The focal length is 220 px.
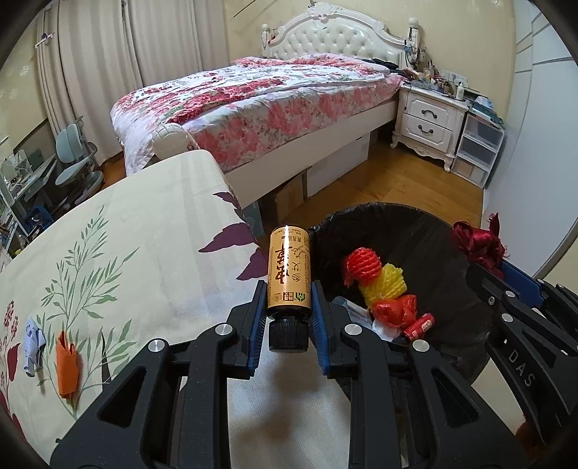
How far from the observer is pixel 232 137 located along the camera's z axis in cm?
61.5

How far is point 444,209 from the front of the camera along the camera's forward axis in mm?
1114

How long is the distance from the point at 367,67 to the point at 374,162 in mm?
698

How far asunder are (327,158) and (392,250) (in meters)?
0.916

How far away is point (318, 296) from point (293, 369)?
0.056 meters

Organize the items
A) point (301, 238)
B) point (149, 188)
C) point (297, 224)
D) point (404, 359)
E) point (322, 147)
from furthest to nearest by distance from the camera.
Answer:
point (297, 224) > point (322, 147) > point (149, 188) > point (301, 238) > point (404, 359)

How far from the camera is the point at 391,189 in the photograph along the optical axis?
1251 millimetres

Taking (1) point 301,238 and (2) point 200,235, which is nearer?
(1) point 301,238

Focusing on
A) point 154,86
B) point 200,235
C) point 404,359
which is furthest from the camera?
point 154,86

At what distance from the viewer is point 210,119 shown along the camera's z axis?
543mm

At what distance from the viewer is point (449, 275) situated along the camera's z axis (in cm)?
25.7

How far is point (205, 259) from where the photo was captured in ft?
0.567

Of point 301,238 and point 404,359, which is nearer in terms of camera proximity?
point 404,359

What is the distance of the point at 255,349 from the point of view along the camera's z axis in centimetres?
7.5

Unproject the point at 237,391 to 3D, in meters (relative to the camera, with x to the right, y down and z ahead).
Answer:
(-0.031, 0.094, 0.106)

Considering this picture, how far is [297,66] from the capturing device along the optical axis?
127.9cm

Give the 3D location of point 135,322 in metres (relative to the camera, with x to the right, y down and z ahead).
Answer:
(-0.119, 0.069, 0.131)

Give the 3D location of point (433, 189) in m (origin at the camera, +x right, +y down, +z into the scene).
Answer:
(0.957, -0.288, 1.244)

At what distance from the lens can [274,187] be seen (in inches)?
35.42

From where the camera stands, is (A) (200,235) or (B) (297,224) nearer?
(A) (200,235)

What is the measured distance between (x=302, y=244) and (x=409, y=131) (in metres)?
1.786

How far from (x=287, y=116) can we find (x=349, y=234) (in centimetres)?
60.1

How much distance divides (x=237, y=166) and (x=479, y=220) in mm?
1420
